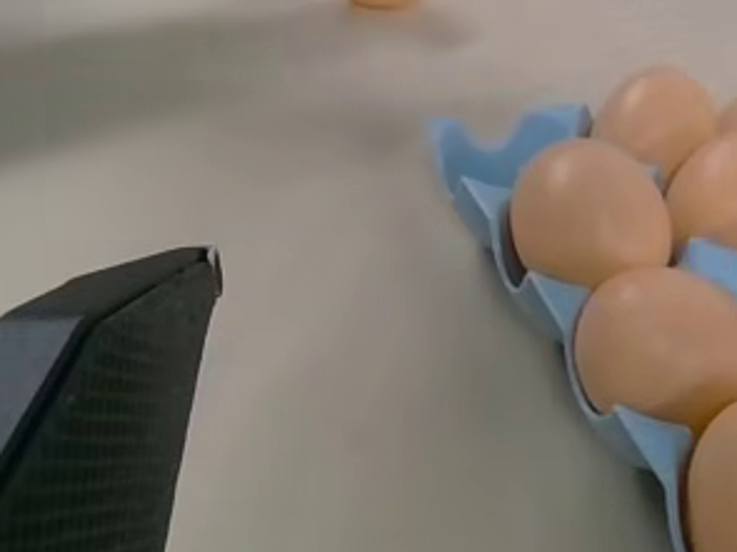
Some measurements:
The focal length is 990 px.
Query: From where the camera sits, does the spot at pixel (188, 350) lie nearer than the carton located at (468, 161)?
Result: yes
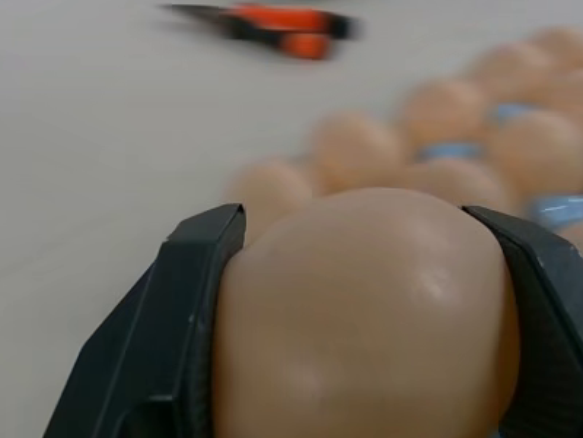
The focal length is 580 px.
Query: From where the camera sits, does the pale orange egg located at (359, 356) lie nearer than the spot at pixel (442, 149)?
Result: yes
